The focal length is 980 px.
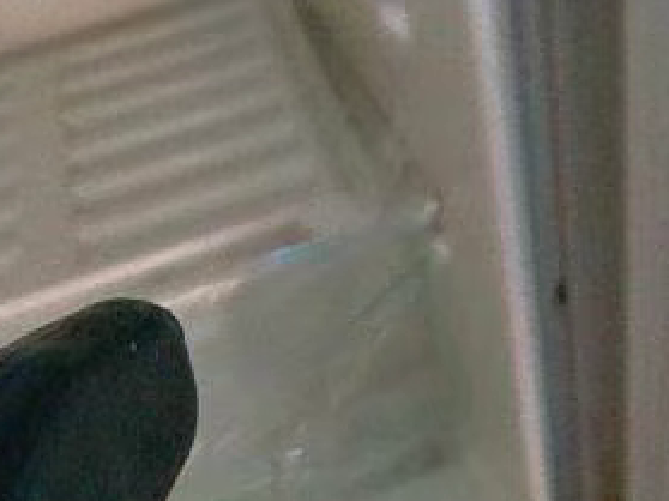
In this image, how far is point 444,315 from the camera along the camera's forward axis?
1.548 feet

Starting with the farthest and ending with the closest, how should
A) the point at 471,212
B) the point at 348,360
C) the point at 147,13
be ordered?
1. the point at 147,13
2. the point at 348,360
3. the point at 471,212

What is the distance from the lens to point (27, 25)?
0.653 meters

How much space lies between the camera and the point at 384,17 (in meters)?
0.404

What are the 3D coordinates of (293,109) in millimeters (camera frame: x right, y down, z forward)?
(-22, -77, 546)

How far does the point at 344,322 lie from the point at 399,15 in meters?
0.212

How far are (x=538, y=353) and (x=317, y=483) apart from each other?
274mm

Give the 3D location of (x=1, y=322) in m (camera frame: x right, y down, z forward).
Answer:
(-0.154, 0.034, 0.467)

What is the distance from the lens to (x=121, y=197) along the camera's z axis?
1.679 feet

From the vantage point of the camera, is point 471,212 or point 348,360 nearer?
point 471,212

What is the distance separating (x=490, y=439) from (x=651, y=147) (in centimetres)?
27.4

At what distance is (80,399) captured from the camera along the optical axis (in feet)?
0.253

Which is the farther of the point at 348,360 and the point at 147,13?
the point at 147,13

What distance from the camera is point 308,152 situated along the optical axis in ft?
1.693

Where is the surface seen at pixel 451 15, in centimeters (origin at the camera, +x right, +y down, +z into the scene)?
(4.1, -8.2, 34.2)

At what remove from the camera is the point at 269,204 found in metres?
0.487

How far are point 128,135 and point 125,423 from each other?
1.584 feet

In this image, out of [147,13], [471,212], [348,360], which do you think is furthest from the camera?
[147,13]

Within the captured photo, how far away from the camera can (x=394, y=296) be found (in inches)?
21.51

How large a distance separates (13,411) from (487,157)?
30.0 cm

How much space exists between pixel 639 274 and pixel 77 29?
470 millimetres

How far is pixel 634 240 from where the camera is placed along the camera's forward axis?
294mm
